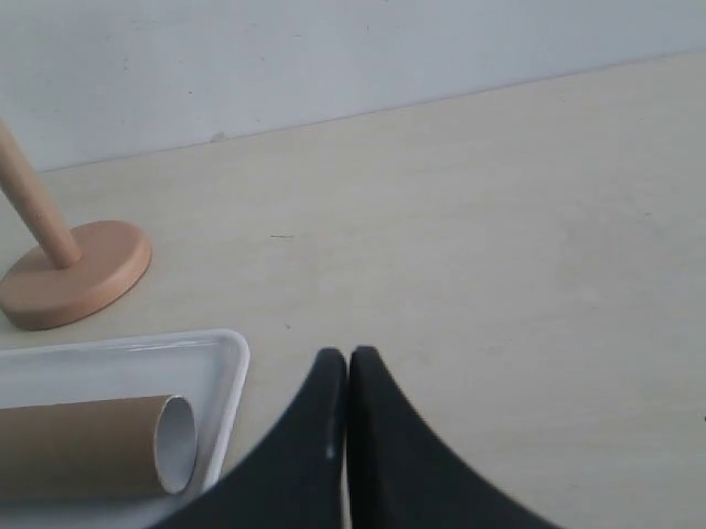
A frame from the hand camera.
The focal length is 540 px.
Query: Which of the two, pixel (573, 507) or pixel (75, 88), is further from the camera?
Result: Pixel (75, 88)
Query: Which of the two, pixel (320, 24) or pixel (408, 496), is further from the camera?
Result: Pixel (320, 24)
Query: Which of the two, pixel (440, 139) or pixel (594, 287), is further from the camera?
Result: Pixel (440, 139)
